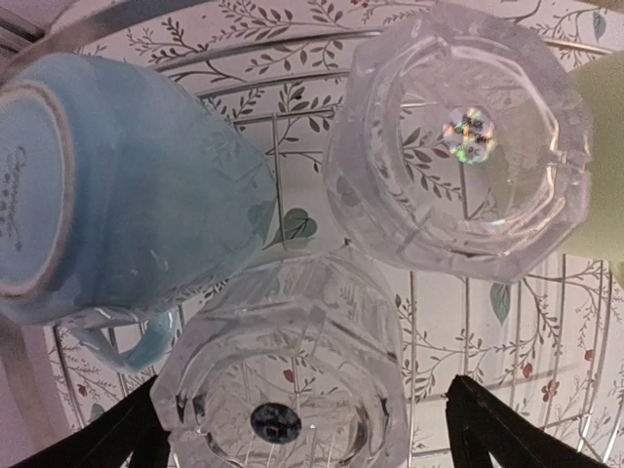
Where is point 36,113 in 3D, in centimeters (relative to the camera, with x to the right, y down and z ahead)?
(-5.5, -2.4, 4.9)

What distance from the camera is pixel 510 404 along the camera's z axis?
6.84 inches

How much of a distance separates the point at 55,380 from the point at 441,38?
342 mm

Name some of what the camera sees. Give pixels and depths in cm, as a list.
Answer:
- upturned light blue mug (127, 185): 5.6 cm

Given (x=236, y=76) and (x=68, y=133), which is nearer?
(x=68, y=133)

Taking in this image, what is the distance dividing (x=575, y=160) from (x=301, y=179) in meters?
0.14

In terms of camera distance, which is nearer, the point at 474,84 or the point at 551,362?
the point at 474,84

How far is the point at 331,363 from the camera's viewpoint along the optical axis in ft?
0.23

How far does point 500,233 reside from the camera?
68mm

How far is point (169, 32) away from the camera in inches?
7.36

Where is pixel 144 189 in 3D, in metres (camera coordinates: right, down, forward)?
(-0.032, -0.008, 0.060)

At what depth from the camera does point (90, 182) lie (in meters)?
0.05

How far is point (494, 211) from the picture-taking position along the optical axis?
0.224 feet

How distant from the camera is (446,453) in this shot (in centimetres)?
17.9

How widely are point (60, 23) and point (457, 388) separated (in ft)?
1.21

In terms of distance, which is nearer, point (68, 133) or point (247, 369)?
point (68, 133)

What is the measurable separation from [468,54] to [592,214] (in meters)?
0.07

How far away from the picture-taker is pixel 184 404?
0.240ft
